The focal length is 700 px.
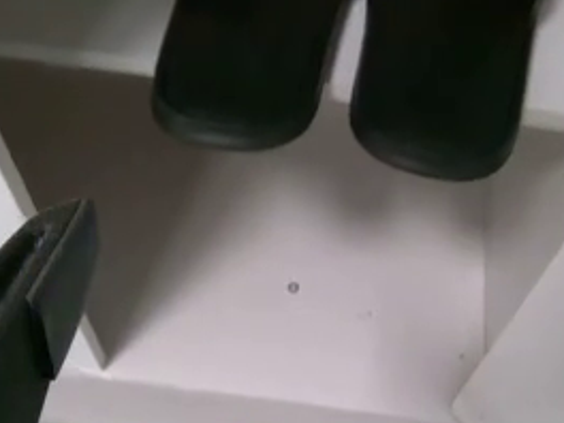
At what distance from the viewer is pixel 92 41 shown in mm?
320

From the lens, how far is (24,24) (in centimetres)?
33.0

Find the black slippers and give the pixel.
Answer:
[439, 35]

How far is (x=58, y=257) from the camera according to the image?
107 mm

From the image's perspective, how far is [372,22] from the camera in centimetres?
28.9

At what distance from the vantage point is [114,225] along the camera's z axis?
49.5 centimetres

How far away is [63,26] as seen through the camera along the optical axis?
0.326 m

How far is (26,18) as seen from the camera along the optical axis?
1.088 feet
